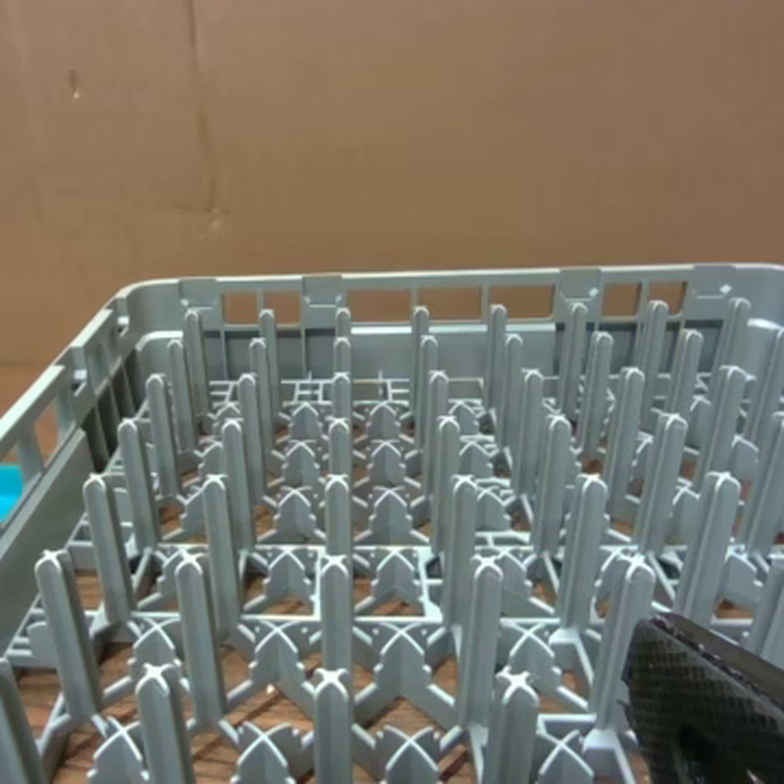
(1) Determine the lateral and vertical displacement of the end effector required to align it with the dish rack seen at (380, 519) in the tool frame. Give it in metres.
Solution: 0.045 metres to the right / 0.156 metres down.
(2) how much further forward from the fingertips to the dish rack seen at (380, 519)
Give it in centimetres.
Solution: Roughly 25.3 centimetres.
